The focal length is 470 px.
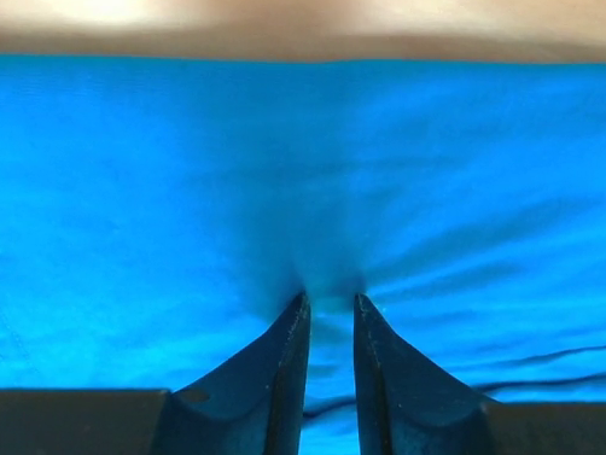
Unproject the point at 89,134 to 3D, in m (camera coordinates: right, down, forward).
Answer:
(-0.047, -0.021, 0.108)

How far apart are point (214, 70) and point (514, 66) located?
65 mm

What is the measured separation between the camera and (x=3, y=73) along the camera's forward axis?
0.099 metres

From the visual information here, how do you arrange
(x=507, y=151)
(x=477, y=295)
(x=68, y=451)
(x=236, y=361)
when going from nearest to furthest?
(x=68, y=451)
(x=236, y=361)
(x=507, y=151)
(x=477, y=295)

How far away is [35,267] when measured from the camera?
0.134 m

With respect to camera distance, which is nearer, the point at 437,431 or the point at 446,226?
the point at 437,431

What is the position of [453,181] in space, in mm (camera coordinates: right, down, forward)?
(39, -12, 120)

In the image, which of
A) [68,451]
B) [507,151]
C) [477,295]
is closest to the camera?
[68,451]

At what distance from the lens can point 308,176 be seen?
0.119m

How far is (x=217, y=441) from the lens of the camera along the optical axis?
4.5 centimetres

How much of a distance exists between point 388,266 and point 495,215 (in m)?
0.034

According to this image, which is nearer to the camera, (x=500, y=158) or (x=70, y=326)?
(x=500, y=158)

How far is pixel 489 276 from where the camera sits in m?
0.139

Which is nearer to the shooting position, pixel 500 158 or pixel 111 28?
pixel 111 28

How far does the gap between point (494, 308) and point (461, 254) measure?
0.028m

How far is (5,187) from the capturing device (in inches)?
4.59

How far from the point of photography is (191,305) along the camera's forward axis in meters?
0.147

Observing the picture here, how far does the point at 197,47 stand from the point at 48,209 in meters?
0.059

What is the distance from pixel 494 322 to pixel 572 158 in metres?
0.063

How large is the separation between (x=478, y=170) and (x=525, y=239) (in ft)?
0.093

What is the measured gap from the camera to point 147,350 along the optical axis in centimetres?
16.0

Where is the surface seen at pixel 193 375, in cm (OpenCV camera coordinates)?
(-3.9, 5.3, 17.0)

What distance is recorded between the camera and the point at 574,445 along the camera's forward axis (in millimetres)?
30
